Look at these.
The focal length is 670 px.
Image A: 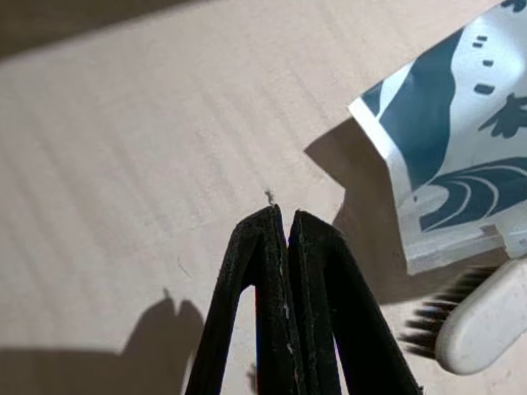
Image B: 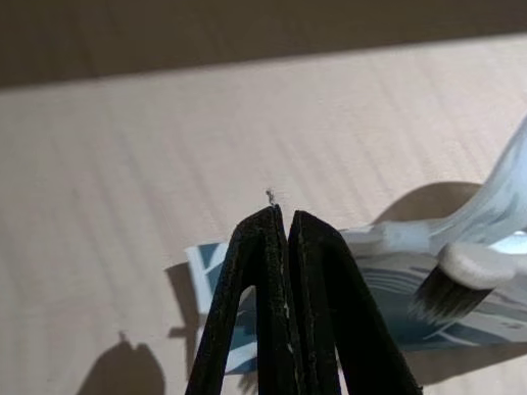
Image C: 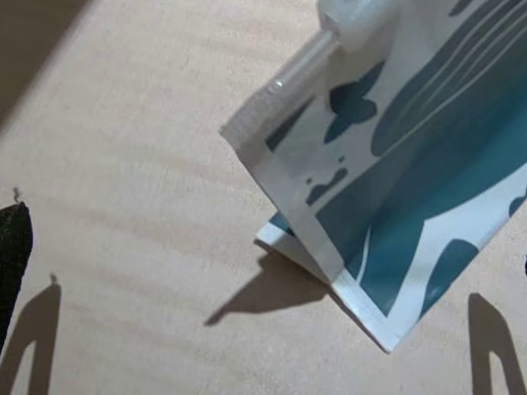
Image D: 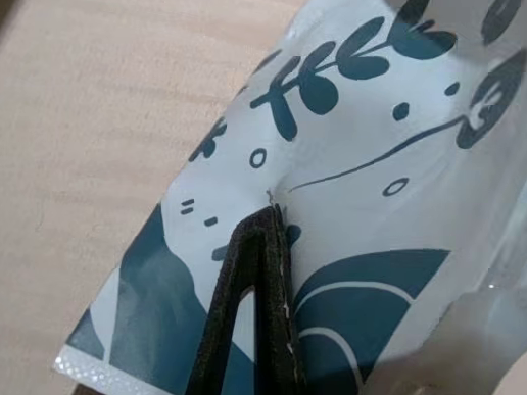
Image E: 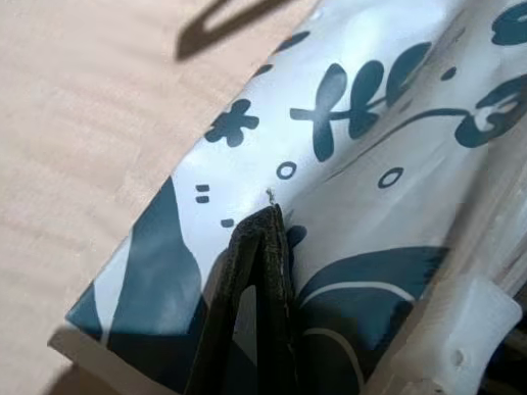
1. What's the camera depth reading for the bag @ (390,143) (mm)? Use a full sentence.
The bag @ (390,143) lies at roughly 117 mm from the camera.
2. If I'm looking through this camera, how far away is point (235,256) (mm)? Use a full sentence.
Point (235,256) lies at roughly 110 mm from the camera.
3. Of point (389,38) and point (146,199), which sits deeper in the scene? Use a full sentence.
Ranking point (389,38) and point (146,199) by depth, the farther comes out as point (146,199).
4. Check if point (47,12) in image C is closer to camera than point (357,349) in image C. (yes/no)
no
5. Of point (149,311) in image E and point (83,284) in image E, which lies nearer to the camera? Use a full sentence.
Between point (149,311) in image E and point (83,284) in image E, the one closer to the camera is point (149,311) in image E.
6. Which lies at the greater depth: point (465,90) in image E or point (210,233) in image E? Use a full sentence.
Looking at point (465,90) in image E and point (210,233) in image E, the one further back is point (210,233) in image E.
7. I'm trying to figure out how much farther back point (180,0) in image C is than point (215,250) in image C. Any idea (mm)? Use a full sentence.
The depth of point (180,0) in image C exceeds that of point (215,250) in image C by 29 mm.
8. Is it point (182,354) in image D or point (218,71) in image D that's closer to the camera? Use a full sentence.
The nearer to the camera, of point (182,354) in image D and point (218,71) in image D, is point (182,354) in image D.
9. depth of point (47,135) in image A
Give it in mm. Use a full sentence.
Relative to the camera, point (47,135) in image A sits at a depth of 220 mm.
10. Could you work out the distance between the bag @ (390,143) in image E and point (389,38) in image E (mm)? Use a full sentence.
The distance of the bag @ (390,143) in image E from point (389,38) in image E is about 42 mm.
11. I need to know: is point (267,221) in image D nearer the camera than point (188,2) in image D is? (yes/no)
yes
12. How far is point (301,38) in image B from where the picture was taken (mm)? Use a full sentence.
The photo places point (301,38) in image B at a depth of 278 mm.
